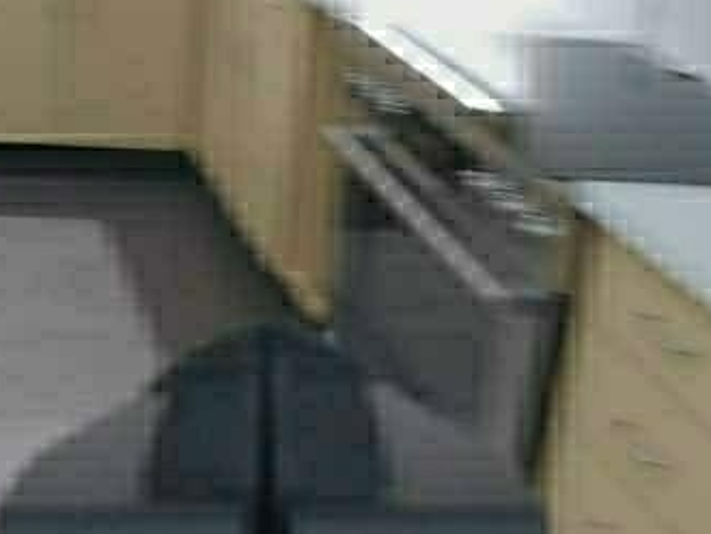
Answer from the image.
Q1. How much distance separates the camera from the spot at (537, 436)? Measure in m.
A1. 2.018 m.

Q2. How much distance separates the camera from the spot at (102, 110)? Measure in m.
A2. 3.855 m.

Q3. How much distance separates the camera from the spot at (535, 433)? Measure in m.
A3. 2.016 m.

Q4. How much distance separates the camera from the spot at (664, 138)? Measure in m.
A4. 2.179 m.

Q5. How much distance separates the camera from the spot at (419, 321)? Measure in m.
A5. 2.376 m.

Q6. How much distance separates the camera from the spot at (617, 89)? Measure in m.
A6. 2.435 m.

